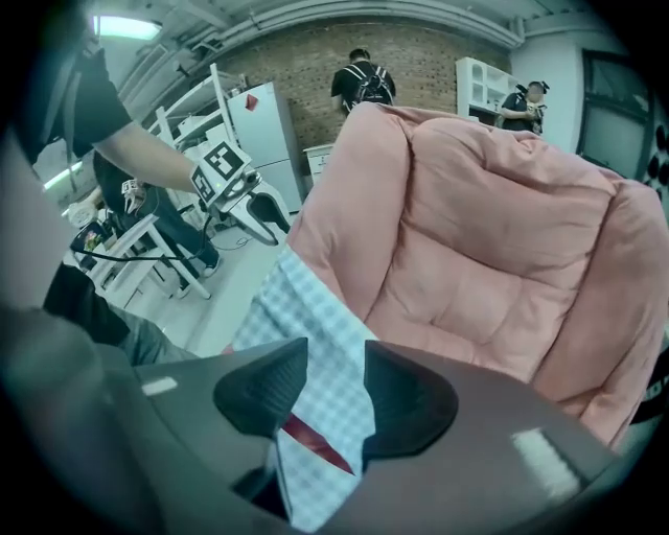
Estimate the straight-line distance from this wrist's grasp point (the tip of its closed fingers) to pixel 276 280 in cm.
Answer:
14.6

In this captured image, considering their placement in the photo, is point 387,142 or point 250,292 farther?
point 250,292

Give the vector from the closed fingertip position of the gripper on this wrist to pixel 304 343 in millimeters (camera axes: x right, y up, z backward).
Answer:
(-18, -5, 3)

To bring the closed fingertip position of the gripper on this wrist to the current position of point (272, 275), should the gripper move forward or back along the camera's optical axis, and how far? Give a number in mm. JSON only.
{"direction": "forward", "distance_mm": 121}

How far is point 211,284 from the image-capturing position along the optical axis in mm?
1221

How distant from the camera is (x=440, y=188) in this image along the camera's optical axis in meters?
0.202

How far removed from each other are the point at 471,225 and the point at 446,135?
0.141m

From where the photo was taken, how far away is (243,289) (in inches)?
44.43

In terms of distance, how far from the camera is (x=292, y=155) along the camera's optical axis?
1547 millimetres

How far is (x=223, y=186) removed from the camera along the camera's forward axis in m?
0.189

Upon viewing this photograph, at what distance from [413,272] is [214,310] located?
4.482 feet

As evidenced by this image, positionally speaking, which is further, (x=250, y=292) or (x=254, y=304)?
(x=250, y=292)

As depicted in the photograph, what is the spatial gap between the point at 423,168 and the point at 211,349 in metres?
1.326

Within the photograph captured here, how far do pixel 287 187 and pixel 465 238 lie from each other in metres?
1.893

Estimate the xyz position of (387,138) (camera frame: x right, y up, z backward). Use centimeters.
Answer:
(7.9, 20.3, -21.2)

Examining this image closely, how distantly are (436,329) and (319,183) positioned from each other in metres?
0.338

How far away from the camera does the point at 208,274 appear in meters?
1.298

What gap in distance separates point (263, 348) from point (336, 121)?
95.09 inches

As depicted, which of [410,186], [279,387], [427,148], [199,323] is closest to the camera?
[279,387]

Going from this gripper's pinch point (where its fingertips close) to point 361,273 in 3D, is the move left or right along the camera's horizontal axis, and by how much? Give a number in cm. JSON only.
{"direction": "right", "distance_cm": 4.3}

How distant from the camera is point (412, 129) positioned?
209 mm

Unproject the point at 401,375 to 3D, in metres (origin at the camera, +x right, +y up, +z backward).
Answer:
(0.033, -0.059, -0.068)

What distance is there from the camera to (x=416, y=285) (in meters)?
0.257

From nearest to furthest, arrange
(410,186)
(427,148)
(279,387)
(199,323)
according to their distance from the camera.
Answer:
(279,387) → (427,148) → (410,186) → (199,323)

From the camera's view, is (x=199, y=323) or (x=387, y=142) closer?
(x=387, y=142)

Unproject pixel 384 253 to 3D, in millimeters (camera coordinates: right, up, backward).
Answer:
(77, 15, -261)

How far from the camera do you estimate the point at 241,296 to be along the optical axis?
3.561 feet
